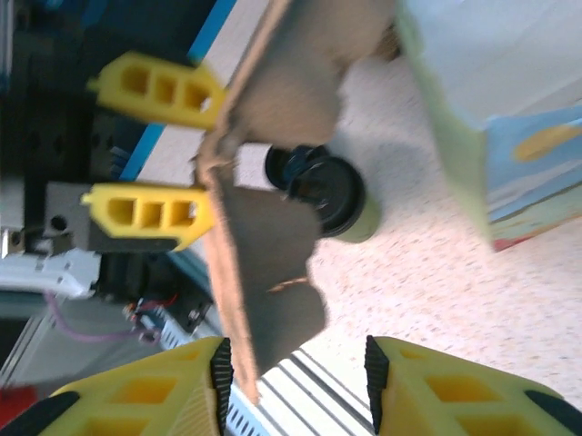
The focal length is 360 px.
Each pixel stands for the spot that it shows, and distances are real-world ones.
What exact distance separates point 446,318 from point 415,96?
282mm

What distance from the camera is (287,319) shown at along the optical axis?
14.9 centimetres

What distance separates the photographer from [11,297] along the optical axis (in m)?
0.672

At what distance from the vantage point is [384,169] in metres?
0.463

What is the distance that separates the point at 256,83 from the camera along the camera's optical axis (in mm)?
118

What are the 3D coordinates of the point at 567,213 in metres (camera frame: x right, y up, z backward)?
(0.245, 0.007, -0.312)

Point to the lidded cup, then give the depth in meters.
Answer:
(327, 195), 0.357 meters

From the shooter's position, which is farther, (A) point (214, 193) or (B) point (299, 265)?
(B) point (299, 265)

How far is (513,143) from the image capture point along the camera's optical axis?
0.536 ft

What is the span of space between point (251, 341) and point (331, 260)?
1.139ft

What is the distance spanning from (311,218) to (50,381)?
2.716 ft

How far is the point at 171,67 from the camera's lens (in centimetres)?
13.4

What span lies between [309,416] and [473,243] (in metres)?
0.280

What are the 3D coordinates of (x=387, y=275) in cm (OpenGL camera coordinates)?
(11.4, -6.5, -42.6)

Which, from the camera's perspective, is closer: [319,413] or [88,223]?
[88,223]

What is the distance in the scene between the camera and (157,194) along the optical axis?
0.457 feet

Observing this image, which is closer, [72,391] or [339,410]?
[72,391]

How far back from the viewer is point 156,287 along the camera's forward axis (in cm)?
54.8
